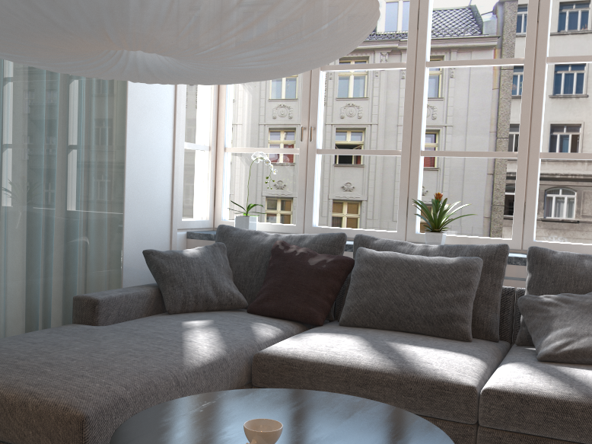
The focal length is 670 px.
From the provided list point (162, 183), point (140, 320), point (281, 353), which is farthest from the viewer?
point (162, 183)

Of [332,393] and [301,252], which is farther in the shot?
[301,252]

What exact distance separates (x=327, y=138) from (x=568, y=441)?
62.6 metres

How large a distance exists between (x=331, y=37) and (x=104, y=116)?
2097 millimetres

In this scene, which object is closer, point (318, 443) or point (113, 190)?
point (318, 443)

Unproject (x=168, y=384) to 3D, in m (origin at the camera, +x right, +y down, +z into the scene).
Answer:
(-0.45, 0.57, 2.36)

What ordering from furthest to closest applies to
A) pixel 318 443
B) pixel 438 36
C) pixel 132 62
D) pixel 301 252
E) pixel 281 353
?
pixel 438 36 > pixel 301 252 > pixel 281 353 > pixel 132 62 > pixel 318 443

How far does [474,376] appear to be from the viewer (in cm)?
257

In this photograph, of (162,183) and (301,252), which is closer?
(301,252)

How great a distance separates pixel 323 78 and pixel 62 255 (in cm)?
3757

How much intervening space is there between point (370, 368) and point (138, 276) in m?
1.83

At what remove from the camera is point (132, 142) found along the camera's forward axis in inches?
153

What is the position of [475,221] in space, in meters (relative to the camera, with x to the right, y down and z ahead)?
(15.47, -0.06, 57.75)

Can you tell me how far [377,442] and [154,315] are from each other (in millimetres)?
2029

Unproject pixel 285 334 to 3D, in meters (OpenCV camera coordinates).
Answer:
(-0.05, 0.54, 3.24)

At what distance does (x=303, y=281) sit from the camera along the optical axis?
3.49 meters

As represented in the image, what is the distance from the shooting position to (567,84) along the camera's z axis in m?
54.8

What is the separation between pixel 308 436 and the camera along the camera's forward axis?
5.49 feet

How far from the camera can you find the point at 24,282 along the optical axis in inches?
127

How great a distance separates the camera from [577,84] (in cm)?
5434

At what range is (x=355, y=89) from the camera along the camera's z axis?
2481 inches

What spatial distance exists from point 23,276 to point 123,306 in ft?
1.59

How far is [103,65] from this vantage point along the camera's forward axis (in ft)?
7.18
